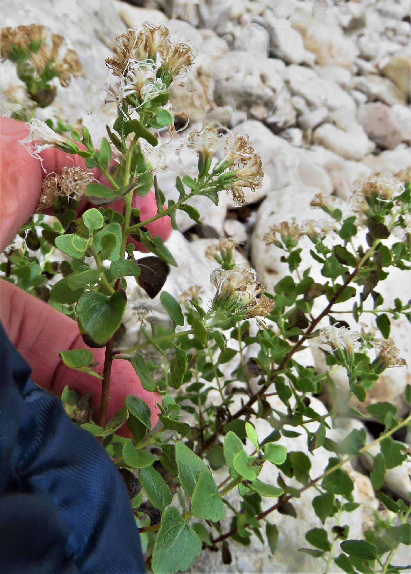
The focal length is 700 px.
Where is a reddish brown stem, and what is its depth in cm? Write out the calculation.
Position in the image: (106, 383)
Edge pixels: (101, 426), (111, 338)
Size in the image = sqrt((111 - 101)^2 + (426 - 338)^2) = 89 px
Actual size ≈ 2.1 cm
Distance = focal length * actual size / size in the image = 700 * 2.1 / 89 = 16.5 cm
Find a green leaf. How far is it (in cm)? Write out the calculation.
Position in the image: (188, 467)
Edge pixels: (180, 440), (192, 495)
Size in the image = sqrt((192 - 180)^2 + (495 - 440)^2) = 56 px
Actual size ≈ 1.2 cm
Distance = focal length * actual size / size in the image = 700 * 1.2 / 56 = 15.0 cm
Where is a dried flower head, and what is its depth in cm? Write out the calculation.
Position in the image: (45, 139)
Edge pixels: (28, 135), (78, 148)
Size in the image = sqrt((78 - 28)^2 + (148 - 135)^2) = 52 px
Actual size ≈ 1.2 cm
Distance = focal length * actual size / size in the image = 700 * 1.2 / 52 = 16.2 cm
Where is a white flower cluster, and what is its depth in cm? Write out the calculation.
Position in the image: (242, 293)
Edge pixels: (215, 269), (267, 314)
Size in the image = sqrt((267 - 215)^2 + (314 - 269)^2) = 69 px
Actual size ≈ 1.6 cm
Distance = focal length * actual size / size in the image = 700 * 1.6 / 69 = 16.2 cm
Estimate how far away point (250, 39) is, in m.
0.68
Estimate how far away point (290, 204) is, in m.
0.44
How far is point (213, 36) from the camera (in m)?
0.64
